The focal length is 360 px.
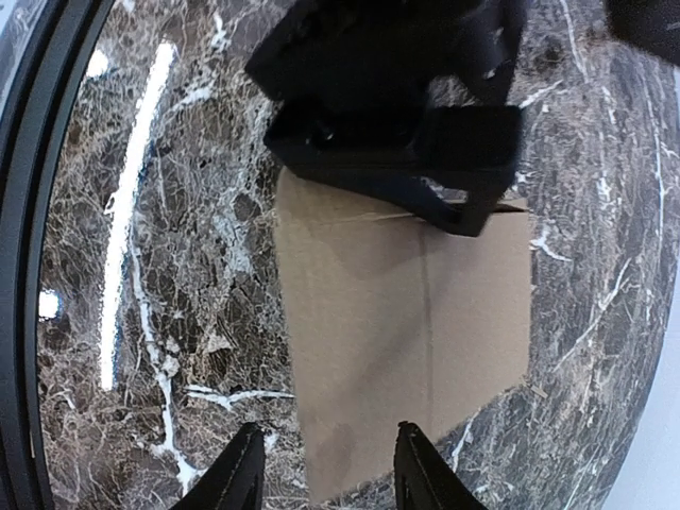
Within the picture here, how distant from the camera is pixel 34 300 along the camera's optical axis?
0.181m

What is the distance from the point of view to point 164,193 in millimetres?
201

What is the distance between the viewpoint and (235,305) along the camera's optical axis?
0.216m

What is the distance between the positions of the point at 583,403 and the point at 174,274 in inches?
16.38

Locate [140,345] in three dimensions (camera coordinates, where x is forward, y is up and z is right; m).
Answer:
(0.202, -0.056, -0.118)

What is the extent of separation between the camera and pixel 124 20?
18.3cm

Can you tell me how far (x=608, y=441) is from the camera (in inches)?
13.36

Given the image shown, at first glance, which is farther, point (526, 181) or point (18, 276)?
point (526, 181)

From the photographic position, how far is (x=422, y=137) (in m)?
0.085

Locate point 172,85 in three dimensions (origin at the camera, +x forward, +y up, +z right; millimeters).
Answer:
(197, 107, -99)

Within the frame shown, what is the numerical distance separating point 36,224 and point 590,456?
1.977 ft

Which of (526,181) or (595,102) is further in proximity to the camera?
(595,102)

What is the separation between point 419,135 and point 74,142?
0.211m

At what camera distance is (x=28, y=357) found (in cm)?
18.0

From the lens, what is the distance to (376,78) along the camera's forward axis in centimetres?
7.6

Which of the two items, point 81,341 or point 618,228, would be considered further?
point 618,228

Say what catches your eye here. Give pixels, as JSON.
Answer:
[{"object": "plain brown paper box", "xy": [404, 329]}]

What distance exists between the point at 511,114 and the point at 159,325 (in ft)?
0.692
